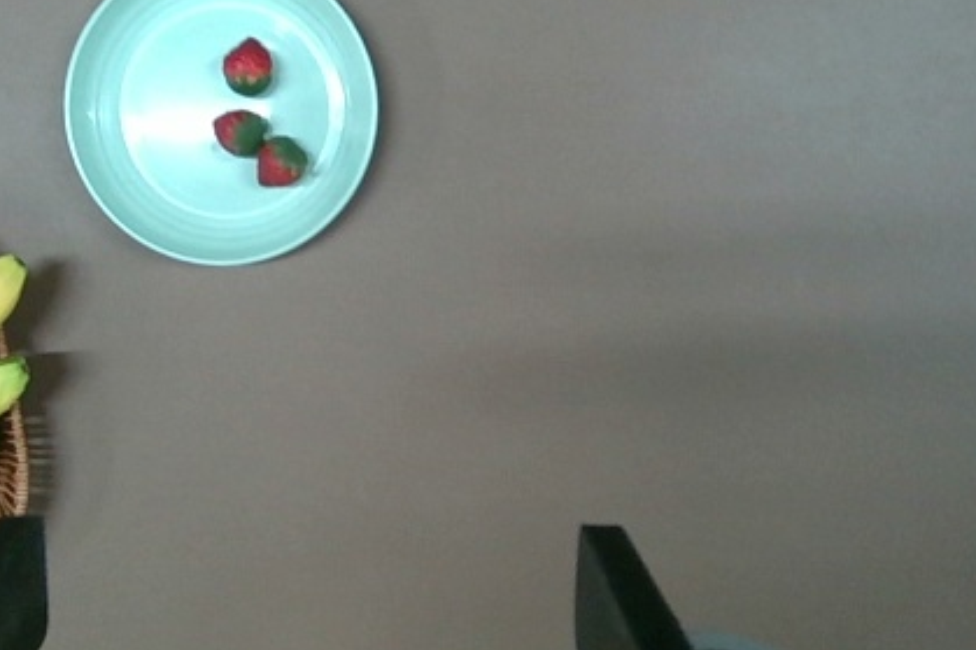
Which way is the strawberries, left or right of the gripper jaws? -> left
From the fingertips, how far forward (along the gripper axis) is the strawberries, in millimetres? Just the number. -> 409
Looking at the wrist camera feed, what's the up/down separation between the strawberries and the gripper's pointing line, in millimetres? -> 131 up
